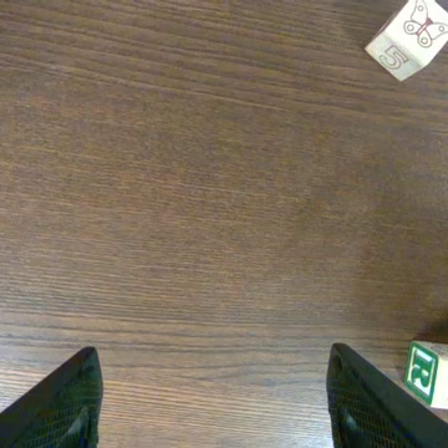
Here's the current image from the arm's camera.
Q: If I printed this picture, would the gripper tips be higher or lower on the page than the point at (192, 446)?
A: Higher
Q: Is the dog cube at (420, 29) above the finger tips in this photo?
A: Yes
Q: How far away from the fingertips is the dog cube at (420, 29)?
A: Around 0.217 metres
